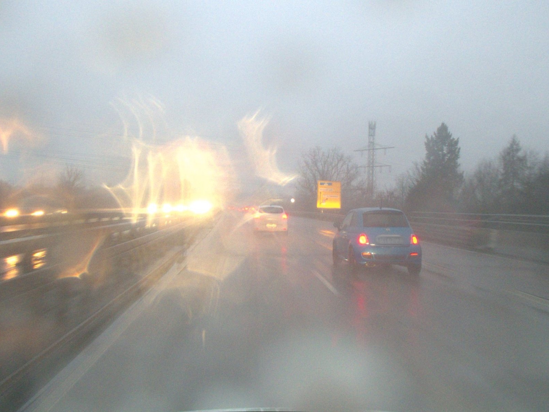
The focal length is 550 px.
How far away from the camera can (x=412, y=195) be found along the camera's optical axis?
467 inches

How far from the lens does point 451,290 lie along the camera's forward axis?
11675 millimetres

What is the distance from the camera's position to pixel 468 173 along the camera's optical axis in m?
11.6

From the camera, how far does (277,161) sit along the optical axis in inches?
2805

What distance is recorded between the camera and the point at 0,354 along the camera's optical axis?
518 centimetres

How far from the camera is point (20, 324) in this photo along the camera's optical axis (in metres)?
6.31

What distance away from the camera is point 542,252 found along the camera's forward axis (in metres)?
16.9

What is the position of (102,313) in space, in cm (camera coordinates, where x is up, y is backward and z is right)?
(-139, -748, -234)

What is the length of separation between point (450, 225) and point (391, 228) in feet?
3.96

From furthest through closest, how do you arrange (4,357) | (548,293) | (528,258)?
(528,258) → (548,293) → (4,357)

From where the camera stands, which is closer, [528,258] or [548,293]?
[548,293]

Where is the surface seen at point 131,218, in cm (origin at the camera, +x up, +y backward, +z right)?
(-47, -2133, -554)

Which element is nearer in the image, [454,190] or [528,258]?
[454,190]

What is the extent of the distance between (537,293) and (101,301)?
301 inches

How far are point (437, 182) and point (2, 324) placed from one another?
8.79 m

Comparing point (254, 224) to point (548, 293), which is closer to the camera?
point (548, 293)

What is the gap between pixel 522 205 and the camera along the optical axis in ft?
82.1

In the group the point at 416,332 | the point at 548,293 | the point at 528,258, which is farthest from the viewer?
the point at 528,258

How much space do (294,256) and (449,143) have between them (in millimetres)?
59919

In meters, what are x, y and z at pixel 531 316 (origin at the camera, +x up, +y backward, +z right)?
(-1.48, -7.92, 3.63)

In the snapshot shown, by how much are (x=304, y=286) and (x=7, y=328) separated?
6557 cm

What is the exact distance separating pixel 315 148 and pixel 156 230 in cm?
5447

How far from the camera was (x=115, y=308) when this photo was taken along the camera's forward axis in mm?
7868
